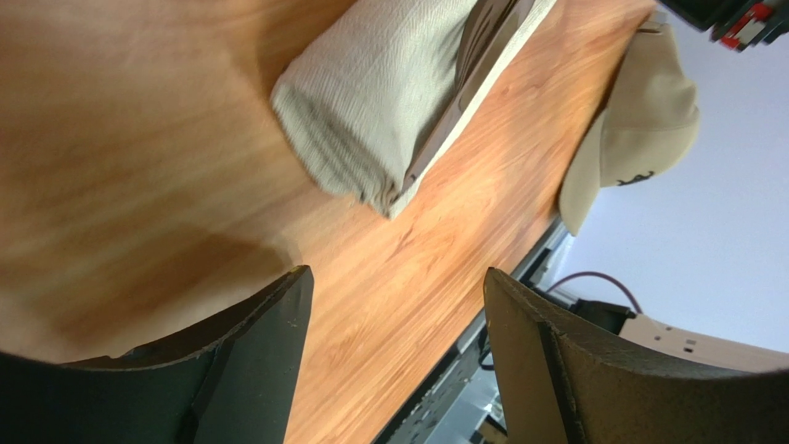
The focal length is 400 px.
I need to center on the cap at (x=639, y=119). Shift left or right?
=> right
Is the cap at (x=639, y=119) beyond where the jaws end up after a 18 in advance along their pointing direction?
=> no
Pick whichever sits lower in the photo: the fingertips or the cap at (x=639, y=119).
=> the fingertips
